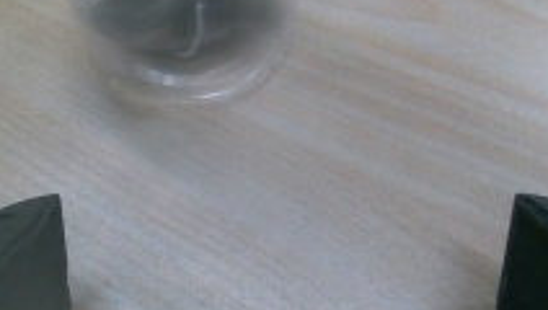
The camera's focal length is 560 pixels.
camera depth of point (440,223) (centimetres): 12
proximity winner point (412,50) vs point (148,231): point (148,231)
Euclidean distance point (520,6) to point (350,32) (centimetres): 5
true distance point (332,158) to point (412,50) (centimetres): 4
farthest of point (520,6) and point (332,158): point (520,6)
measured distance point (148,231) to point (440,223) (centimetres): 6
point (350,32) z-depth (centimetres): 14
